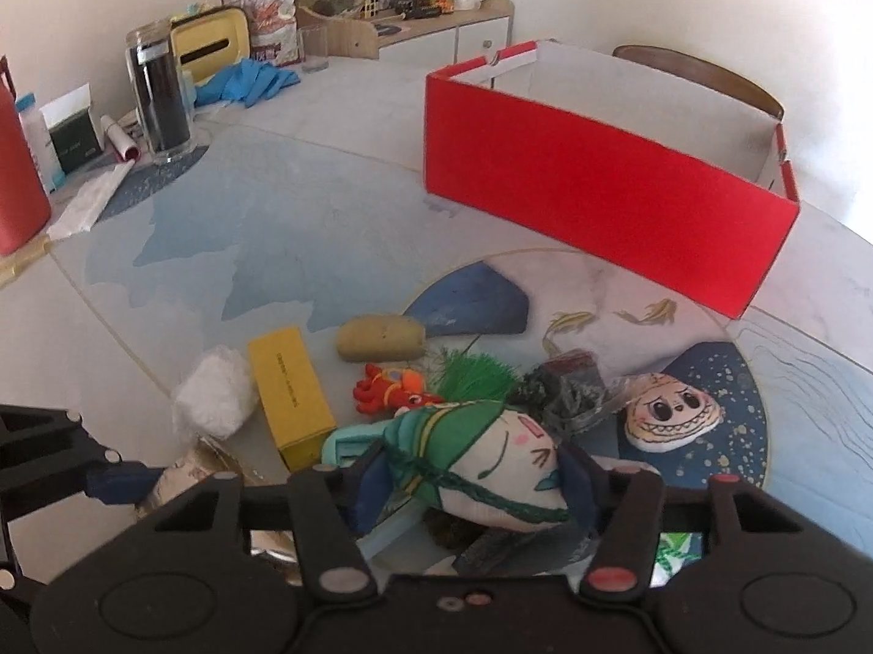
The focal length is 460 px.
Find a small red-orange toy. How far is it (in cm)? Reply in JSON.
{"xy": [385, 390], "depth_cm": 22.9}
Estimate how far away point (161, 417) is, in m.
0.222
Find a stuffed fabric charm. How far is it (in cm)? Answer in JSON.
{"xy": [481, 462], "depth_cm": 12.8}
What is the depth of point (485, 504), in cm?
12.8
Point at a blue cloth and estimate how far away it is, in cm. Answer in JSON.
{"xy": [249, 82], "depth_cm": 53.7}
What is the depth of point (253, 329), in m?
0.271
